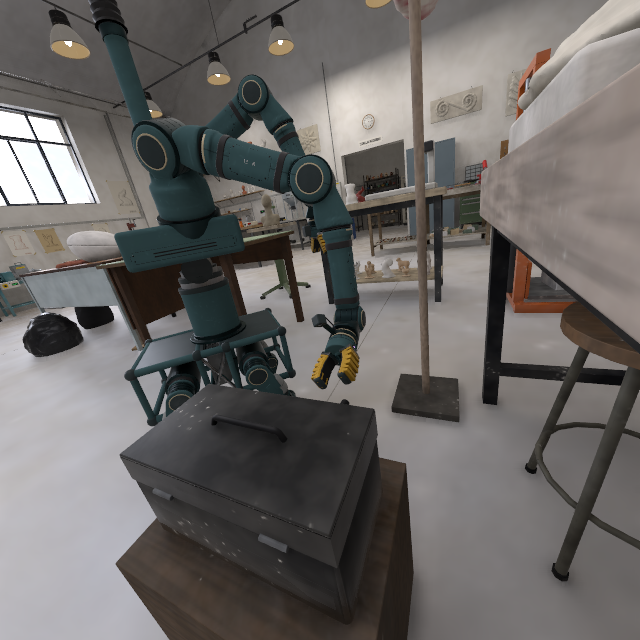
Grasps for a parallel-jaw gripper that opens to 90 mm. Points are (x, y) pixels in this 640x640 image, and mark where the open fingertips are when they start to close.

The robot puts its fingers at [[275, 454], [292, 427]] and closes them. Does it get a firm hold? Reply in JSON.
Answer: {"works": false, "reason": "off_balance"}

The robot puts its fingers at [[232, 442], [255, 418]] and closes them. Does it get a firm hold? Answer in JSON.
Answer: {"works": true}

